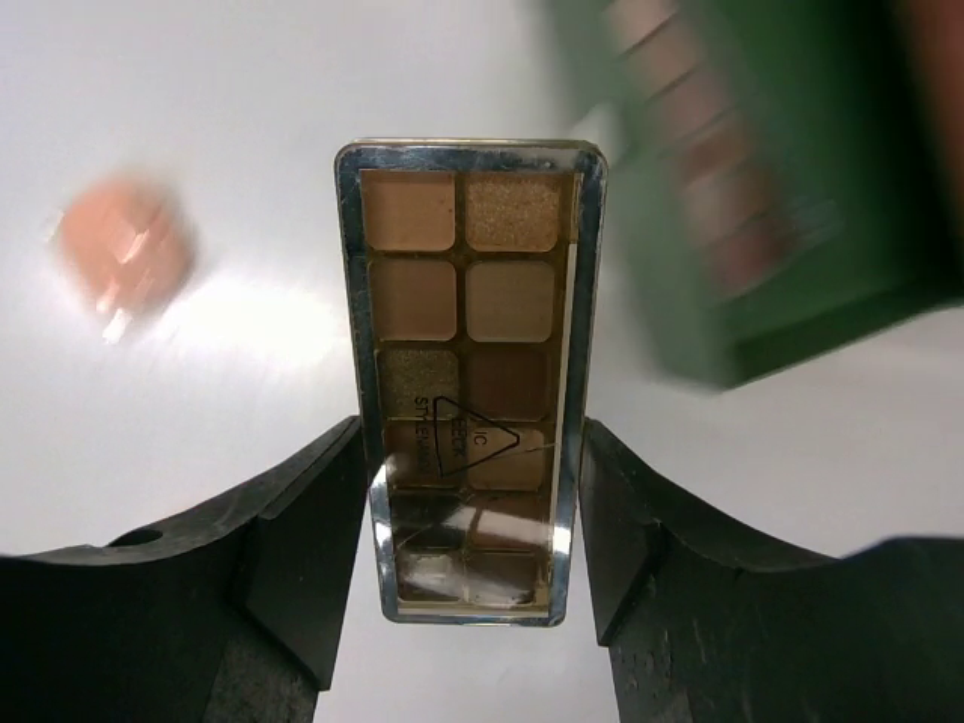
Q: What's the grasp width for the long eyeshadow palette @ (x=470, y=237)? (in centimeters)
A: To fit around the long eyeshadow palette @ (x=470, y=237), the fingers should spread 5.2 centimetres.
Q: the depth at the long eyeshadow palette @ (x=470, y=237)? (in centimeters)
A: From the lens, the long eyeshadow palette @ (x=470, y=237) is about 11.9 centimetres away.
